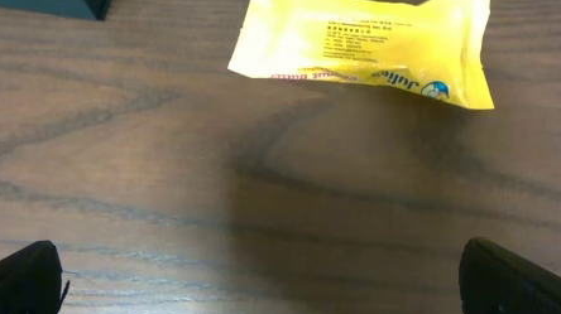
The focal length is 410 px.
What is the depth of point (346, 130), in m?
0.21
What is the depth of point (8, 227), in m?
0.20
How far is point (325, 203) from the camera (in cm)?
19.7
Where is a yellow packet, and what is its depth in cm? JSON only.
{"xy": [321, 35], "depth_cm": 20.3}
